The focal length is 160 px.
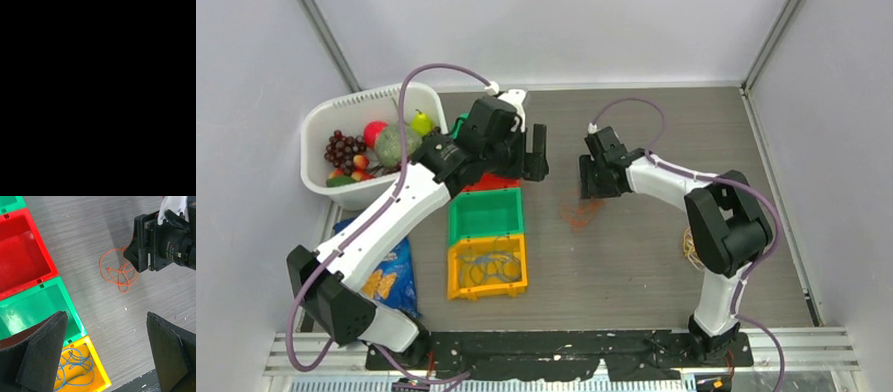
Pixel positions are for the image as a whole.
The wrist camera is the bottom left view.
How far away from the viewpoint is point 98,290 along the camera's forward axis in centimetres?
38.2

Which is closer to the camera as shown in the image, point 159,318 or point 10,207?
point 159,318

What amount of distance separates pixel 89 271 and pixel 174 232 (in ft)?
0.654

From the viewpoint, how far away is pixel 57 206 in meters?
0.350

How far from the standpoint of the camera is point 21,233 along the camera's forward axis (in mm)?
329

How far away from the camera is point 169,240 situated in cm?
23.5

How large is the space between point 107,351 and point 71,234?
0.949 feet

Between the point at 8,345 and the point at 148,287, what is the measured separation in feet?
1.233

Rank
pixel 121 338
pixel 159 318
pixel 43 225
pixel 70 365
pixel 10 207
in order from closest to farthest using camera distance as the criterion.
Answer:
1. pixel 159 318
2. pixel 10 207
3. pixel 43 225
4. pixel 70 365
5. pixel 121 338

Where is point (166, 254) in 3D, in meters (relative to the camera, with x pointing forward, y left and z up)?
(0.247, -0.109, 0.063)

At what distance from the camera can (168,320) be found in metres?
0.427

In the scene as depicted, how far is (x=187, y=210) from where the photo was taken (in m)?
0.157

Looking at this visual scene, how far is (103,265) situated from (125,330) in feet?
0.562

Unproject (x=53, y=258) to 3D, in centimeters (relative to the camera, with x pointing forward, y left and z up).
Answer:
(35.6, 9.7, 7.7)

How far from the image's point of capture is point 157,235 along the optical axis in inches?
9.48

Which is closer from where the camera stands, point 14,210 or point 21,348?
point 21,348

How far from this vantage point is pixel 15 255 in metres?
0.338

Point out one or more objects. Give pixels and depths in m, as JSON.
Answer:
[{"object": "red bin", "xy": [8, 257], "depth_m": 0.335}]
